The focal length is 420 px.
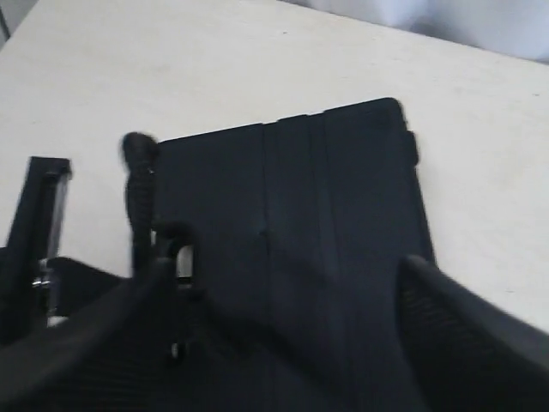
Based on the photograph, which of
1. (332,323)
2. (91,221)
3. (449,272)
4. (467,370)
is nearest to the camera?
(467,370)

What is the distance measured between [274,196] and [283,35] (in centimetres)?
22.7

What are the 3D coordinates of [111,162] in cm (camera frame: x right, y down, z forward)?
(-17.7, -3.0, 46.5)

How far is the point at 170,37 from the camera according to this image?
0.512 m

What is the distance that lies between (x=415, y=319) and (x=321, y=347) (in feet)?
0.583

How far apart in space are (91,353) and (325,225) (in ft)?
0.785

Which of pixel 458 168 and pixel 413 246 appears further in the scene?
pixel 458 168

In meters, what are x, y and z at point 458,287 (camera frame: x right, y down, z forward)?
(0.042, 0.022, 0.097)

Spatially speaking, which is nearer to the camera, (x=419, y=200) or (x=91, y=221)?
(x=419, y=200)

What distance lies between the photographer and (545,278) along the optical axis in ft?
1.017

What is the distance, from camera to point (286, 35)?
464 millimetres

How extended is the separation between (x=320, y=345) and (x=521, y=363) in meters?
0.218

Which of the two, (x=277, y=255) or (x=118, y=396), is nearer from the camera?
(x=118, y=396)

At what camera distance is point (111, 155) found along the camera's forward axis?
468mm

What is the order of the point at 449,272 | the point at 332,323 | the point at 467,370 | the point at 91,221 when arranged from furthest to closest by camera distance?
the point at 91,221, the point at 449,272, the point at 332,323, the point at 467,370

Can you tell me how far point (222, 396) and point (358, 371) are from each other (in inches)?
3.48

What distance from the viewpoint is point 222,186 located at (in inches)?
13.17

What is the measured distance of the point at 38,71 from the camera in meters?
0.553

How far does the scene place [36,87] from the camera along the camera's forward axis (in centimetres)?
54.3

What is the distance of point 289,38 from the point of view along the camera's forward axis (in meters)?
0.462

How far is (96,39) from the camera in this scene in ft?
1.792

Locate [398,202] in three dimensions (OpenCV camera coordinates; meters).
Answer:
(0.087, 0.009, 0.295)

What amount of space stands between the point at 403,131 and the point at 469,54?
0.451 ft
